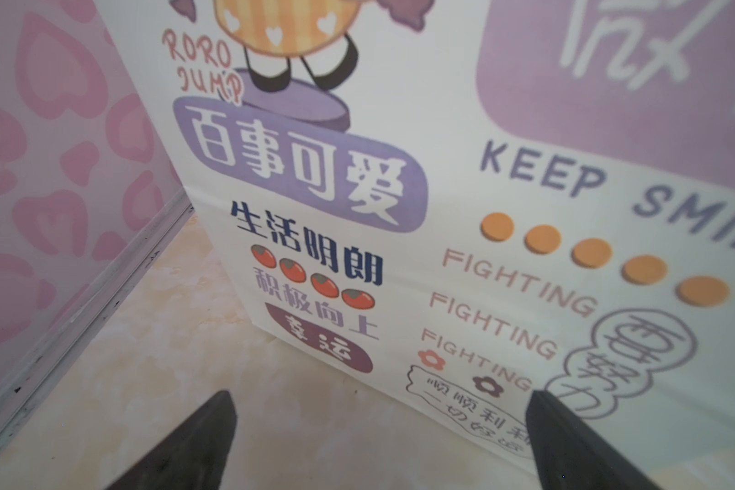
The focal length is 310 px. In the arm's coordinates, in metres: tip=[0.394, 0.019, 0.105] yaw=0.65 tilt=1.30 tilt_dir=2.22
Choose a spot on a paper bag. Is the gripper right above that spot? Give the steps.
Paper bag: at (427, 148)
Where the gripper would land: (373, 486)
Error right in the picture: about 0.011 m
Error up in the picture: about 0.033 m
Picture right, in the arm's axes = (cos(yaw), sin(yaw)) = (cos(0.65), sin(0.65)) = (0.796, 0.605)
Picture up, in the arm's axes = (-sin(yaw), cos(yaw)) = (-0.605, 0.796)
Move = error right * picture right + error up * picture up = 0.011 * (0.796, 0.605) + 0.033 * (-0.605, 0.796) = (-0.011, 0.033) m
Goal = tip + move = (0.394, 0.019) + (-0.011, 0.033) = (0.383, 0.052) m
Length of the move = sqrt((-0.011)^2 + 0.033^2) = 0.035 m
Lined up (within 0.02 m)? 0.035 >= 0.02, so no
